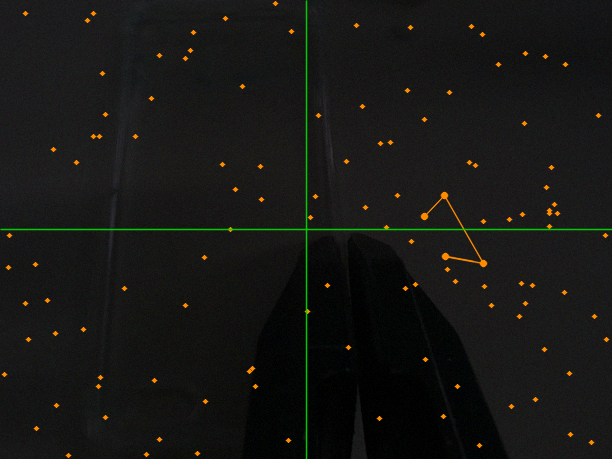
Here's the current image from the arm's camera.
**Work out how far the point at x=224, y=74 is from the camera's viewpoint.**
Maybe 4.8 inches.

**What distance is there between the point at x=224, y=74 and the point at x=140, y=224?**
I'd say 2.0 inches.

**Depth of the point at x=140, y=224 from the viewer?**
I'd estimate 4.3 inches.

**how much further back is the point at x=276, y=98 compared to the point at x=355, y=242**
1.3 inches, approximately.

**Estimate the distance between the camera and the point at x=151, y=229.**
4.3 inches.

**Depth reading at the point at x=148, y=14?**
Approximately 5.0 inches.

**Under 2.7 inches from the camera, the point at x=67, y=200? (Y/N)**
N.

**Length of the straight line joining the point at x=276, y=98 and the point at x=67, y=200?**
I get 2.6 inches.

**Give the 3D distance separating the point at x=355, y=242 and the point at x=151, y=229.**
Looks like 2.2 inches.

